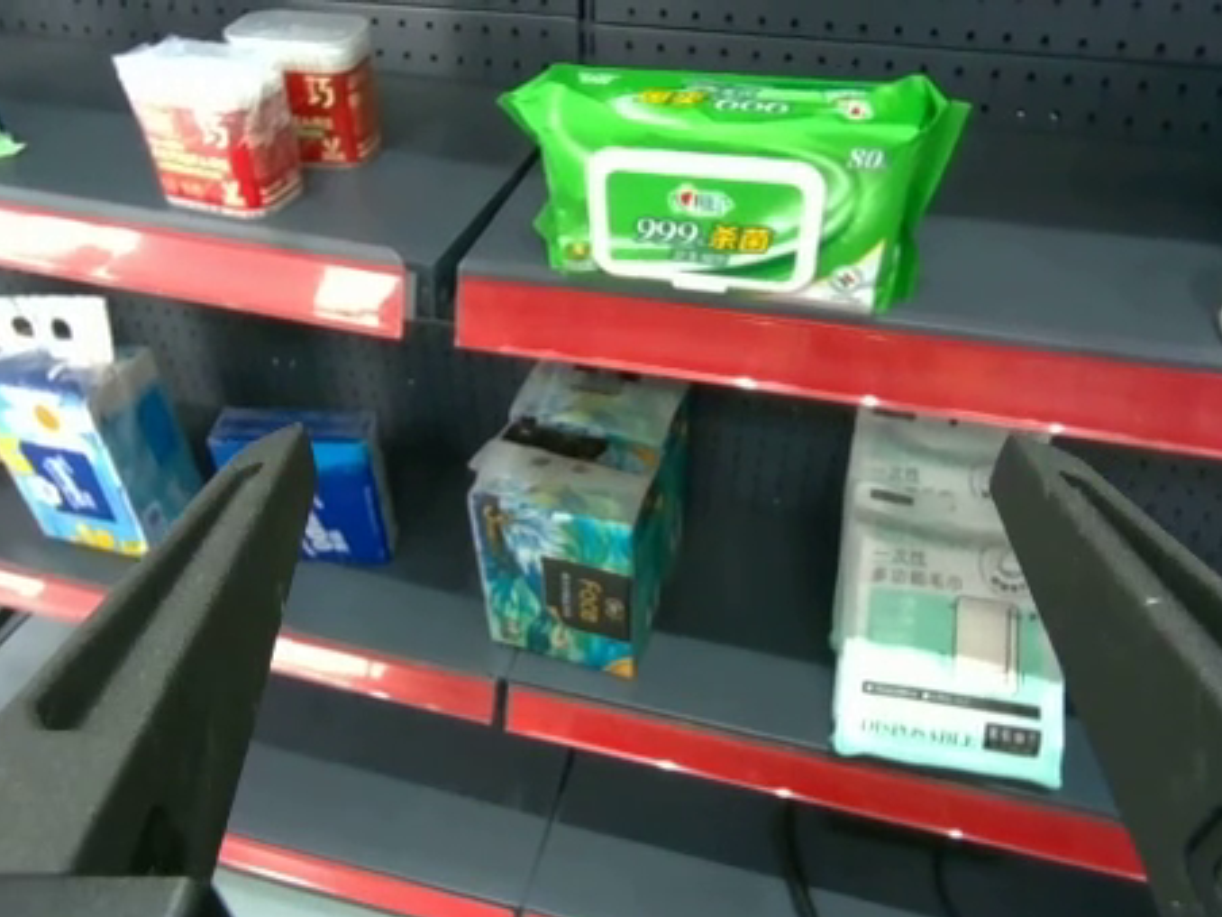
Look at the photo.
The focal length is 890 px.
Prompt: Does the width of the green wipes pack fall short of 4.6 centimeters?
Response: Nope

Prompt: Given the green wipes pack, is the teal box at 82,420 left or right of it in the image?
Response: left

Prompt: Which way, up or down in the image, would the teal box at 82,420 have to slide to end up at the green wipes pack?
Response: up

